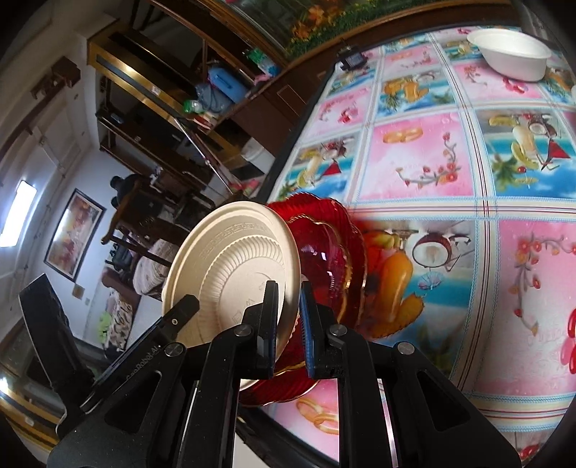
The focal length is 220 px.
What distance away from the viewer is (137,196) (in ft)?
3.467

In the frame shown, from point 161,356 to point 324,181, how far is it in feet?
0.858

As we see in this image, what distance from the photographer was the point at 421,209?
0.546ft

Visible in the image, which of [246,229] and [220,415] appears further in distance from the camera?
[246,229]

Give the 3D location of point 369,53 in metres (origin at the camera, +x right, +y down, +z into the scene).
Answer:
(0.220, -0.474, 0.402)

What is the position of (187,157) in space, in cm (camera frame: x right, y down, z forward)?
(-172.6, -138.2, 349.8)

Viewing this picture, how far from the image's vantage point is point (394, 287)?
154mm

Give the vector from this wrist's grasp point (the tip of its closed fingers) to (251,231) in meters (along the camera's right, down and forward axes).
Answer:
(-0.029, -0.040, 0.053)

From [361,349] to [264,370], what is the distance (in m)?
0.034

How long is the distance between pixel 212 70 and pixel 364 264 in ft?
5.676

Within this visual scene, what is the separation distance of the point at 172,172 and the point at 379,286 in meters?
3.823

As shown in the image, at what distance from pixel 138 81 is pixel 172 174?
204.4 cm

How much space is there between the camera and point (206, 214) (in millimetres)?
1050

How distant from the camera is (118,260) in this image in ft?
11.198

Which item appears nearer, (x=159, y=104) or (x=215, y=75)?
(x=215, y=75)

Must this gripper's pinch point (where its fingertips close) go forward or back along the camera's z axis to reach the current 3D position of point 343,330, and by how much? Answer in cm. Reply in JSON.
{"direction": "back", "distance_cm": 5.2}

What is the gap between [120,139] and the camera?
10.331 ft

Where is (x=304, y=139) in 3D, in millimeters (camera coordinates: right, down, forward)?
(35, -175, 376)

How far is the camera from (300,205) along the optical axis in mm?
222

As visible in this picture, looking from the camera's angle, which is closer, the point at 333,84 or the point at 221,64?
the point at 333,84

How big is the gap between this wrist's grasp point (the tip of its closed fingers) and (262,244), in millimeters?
62

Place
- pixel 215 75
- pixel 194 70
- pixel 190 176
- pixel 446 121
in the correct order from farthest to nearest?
pixel 190 176 > pixel 194 70 > pixel 215 75 > pixel 446 121

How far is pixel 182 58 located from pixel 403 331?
8.168 ft

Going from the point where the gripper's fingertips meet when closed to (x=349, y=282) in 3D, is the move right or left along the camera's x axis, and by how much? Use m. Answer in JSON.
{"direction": "right", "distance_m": 0.045}

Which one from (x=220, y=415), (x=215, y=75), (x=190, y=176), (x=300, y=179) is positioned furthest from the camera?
(x=190, y=176)

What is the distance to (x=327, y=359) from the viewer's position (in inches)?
2.70

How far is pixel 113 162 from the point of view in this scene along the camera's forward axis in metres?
3.539
